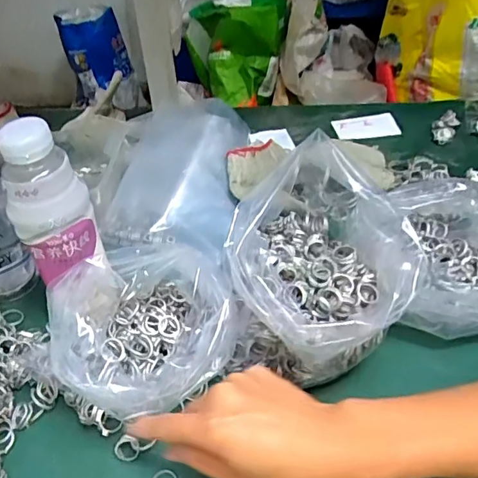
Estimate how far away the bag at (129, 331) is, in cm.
40.5
